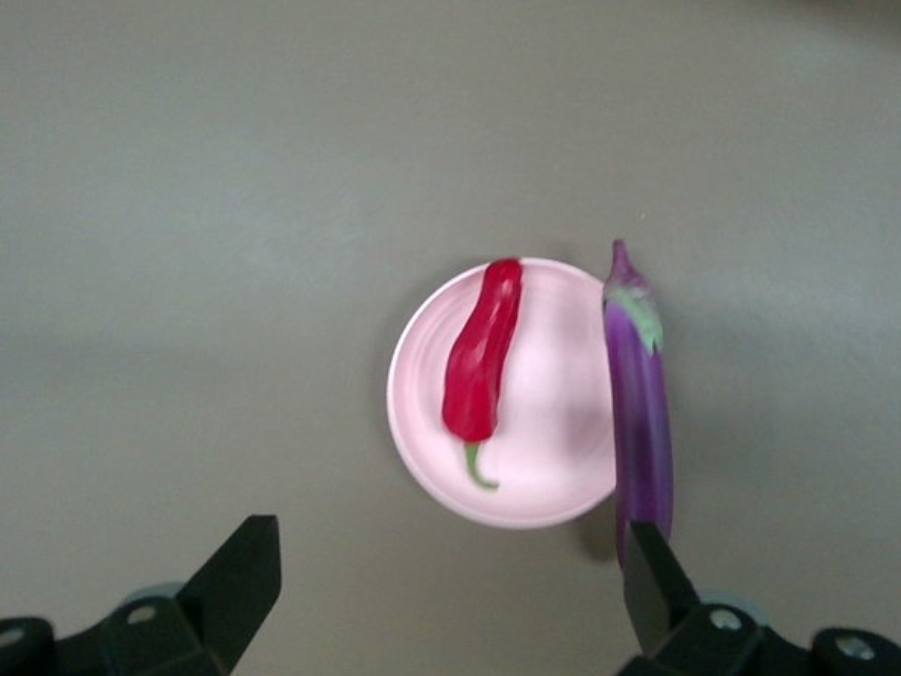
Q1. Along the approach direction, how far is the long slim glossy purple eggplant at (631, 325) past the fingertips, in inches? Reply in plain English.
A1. Along where the gripper points, the separation between its tips and the long slim glossy purple eggplant at (631, 325) is 8.4 in.

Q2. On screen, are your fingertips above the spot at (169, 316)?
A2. No.

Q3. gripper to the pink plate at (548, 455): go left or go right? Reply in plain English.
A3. Compared with the jaws, the pink plate at (548, 455) is off to the right.

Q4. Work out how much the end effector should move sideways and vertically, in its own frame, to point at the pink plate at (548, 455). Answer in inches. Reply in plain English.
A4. Aligning the claw with the pink plate at (548, 455) in the gripper's own frame takes 2.2 in right and 2.3 in down.

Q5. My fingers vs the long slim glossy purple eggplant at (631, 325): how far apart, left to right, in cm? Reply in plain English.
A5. The lateral move that lines the hand up with the long slim glossy purple eggplant at (631, 325) is 10.0 cm right.

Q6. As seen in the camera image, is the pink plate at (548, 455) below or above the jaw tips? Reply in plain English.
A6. The pink plate at (548, 455) appears above the jaw tips in the camera image.

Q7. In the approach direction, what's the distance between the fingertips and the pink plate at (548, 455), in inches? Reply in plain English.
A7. The fingertips would draw level with the pink plate at (548, 455) after a forward move of 11.4 in.

